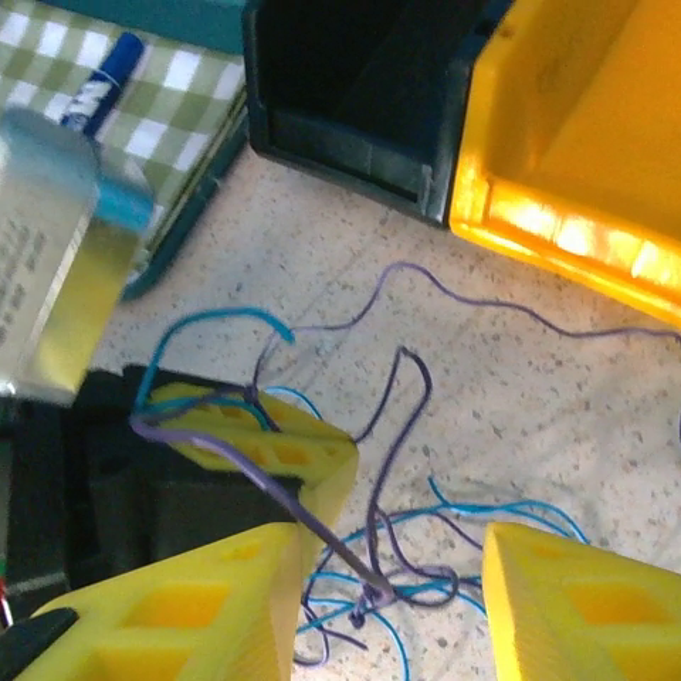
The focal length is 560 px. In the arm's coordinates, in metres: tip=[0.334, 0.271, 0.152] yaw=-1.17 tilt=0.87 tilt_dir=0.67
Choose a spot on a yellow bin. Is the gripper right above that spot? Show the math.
Yellow bin: at (636, 170)
Going straight down, the gripper lands at: (497, 557)
Error right in the image: about 0.074 m
Error up in the image: about 0.157 m
Image right, in the arm's axes = (cos(yaw), sin(yaw)) = (cos(-1.17), sin(-1.17)) = (0.390, -0.921)
Image up, in the arm's axes = (-sin(yaw), cos(yaw)) = (0.921, 0.390)
Move = error right * image right + error up * image up = 0.074 * (0.390, -0.921) + 0.157 * (0.921, 0.390) = (0.173, -0.007) m
Target = tip + move = (0.334, 0.271) + (0.173, -0.007) = (0.507, 0.264) m
Length of the move = sqrt(0.173^2 + (-0.007)^2) = 0.173 m
Lined up (within 0.02 m)? 0.173 >= 0.02, so no
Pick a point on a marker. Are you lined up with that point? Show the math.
Marker: at (108, 78)
Going straight down, the gripper lands at: (497, 557)
Error right in the image: about -0.221 m
Error up in the image: about 0.291 m
Image right, in the arm's axes = (cos(yaw), sin(yaw)) = (cos(-1.17), sin(-1.17)) = (0.390, -0.921)
Image up, in the arm's axes = (-sin(yaw), cos(yaw)) = (0.921, 0.390)
Move = error right * image right + error up * image up = -0.221 * (0.390, -0.921) + 0.291 * (0.921, 0.390) = (0.182, 0.317) m
Target = tip + move = (0.334, 0.271) + (0.182, 0.317) = (0.516, 0.588) m
Length of the move = sqrt(0.182^2 + 0.317^2) = 0.366 m
Lined up (within 0.02 m)? 0.366 >= 0.02, so no
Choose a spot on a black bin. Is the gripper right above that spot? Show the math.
Black bin: at (353, 100)
Going straight down, the gripper lands at: (497, 557)
Error right in the image: about -0.057 m
Error up in the image: about 0.237 m
Image right, in the arm's axes = (cos(yaw), sin(yaw)) = (cos(-1.17), sin(-1.17)) = (0.390, -0.921)
Image up, in the arm's axes = (-sin(yaw), cos(yaw)) = (0.921, 0.390)
Move = error right * image right + error up * image up = -0.057 * (0.390, -0.921) + 0.237 * (0.921, 0.390) = (0.196, 0.145) m
Target = tip + move = (0.334, 0.271) + (0.196, 0.145) = (0.530, 0.416) m
Length of the move = sqrt(0.196^2 + 0.145^2) = 0.244 m
Lined up (within 0.02 m)? 0.244 >= 0.02, so no
